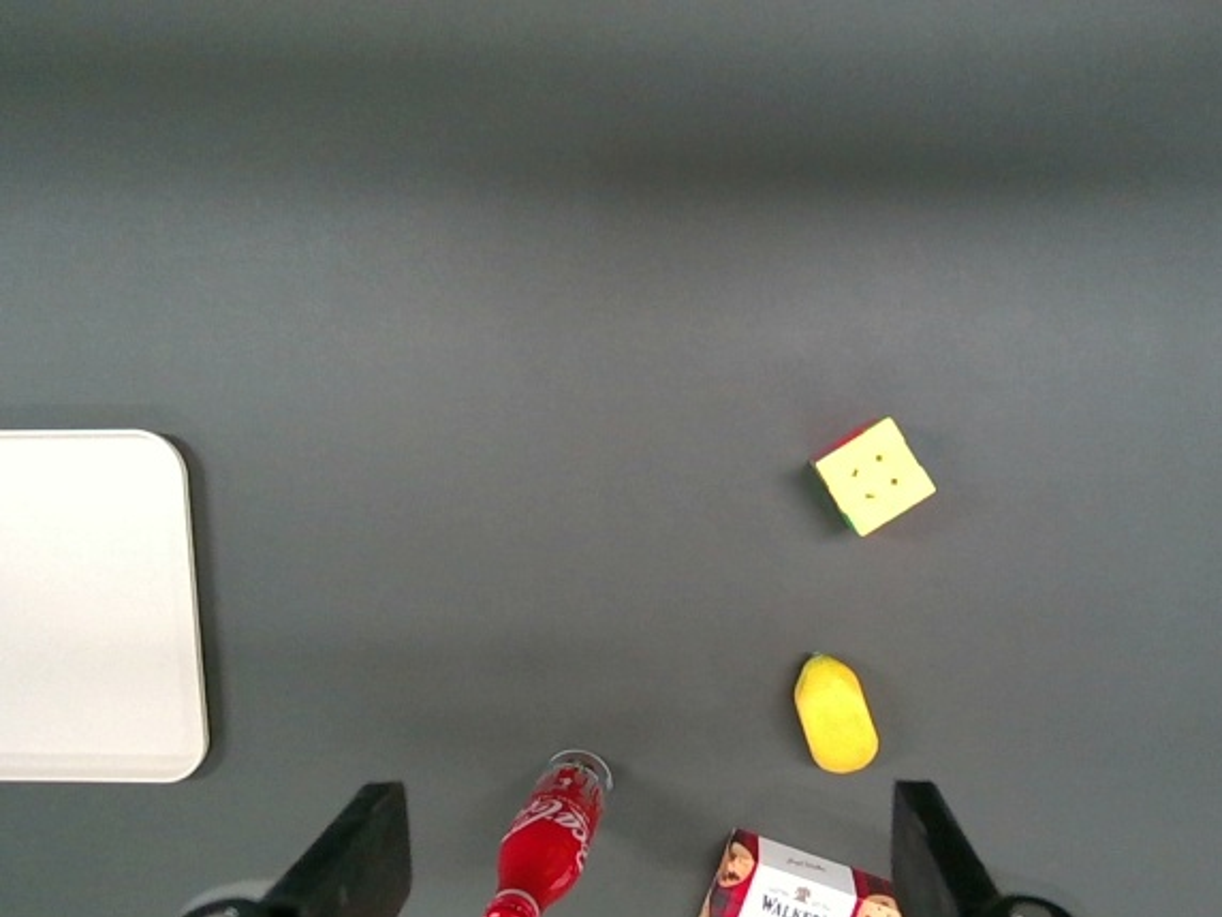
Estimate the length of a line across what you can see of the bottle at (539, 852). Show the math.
Physical span ~ 5.1 cm
Endpoints: (504, 835), (579, 872)
Span in the image = sqrt((579 - 504)**2 + (872 - 835)**2) = 84 px
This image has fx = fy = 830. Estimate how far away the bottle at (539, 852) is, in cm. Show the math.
Depth = focal length * physical span / span in the image = 830 * 5.1 / 84 = 50.4 cm
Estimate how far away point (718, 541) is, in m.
0.59
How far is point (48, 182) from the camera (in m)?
0.58
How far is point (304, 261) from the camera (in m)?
0.58
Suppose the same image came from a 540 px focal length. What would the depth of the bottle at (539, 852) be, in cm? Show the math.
Depth = focal length * physical span / span in the image = 540 * 5.1 / 84 = 32.8 cm
